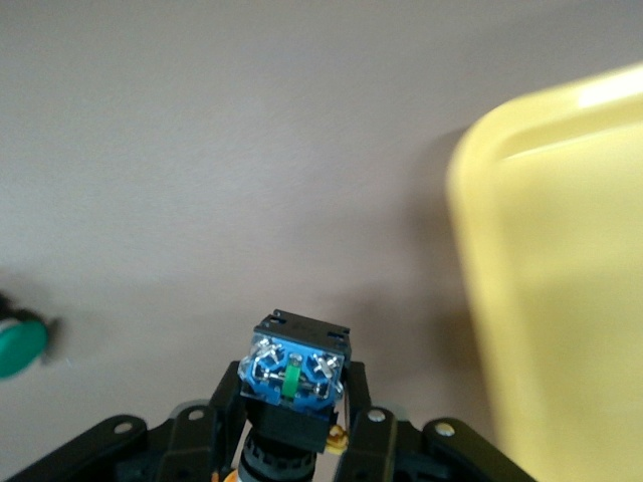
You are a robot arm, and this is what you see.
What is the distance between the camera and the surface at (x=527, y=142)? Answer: Approximately 19.4cm.
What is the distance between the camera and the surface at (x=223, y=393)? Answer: It's about 13.2cm away.
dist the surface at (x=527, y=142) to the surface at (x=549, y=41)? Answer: It comes to 5.3cm.
